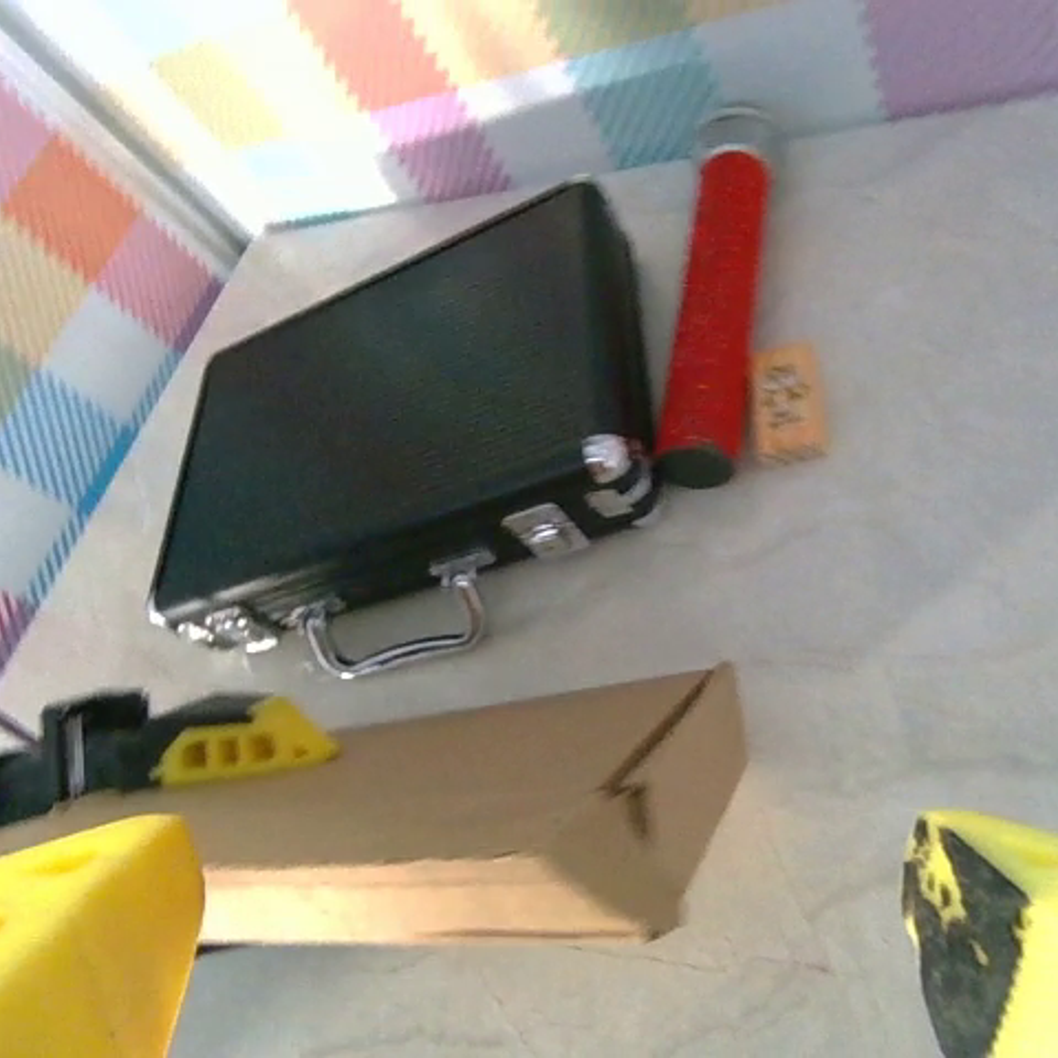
If this shot were printed on clear film and looked at from the back, would the small tan tag @ (785, 402) appear on the left or right of the metal handle?
left
If the image's left-right axis were kept as is, which side of the small tan tag @ (785, 402) would the metal handle be on: right or left?
left
